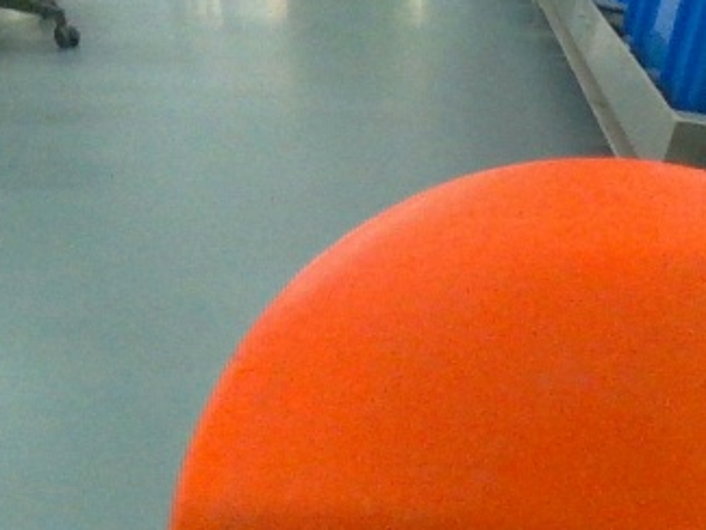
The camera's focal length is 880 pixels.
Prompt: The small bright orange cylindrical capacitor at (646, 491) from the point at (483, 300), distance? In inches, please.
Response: 0.8 in

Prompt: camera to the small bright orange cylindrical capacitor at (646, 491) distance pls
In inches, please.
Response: 2.5 in

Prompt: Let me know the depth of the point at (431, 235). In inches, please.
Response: 3.3 in

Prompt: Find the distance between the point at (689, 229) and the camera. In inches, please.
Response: 3.2 in

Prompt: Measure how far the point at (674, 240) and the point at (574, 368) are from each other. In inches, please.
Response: 0.7 in

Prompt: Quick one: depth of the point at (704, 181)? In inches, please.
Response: 3.4 in

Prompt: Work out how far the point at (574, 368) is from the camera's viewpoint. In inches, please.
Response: 2.8 in

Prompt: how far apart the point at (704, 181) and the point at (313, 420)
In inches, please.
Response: 1.9 in

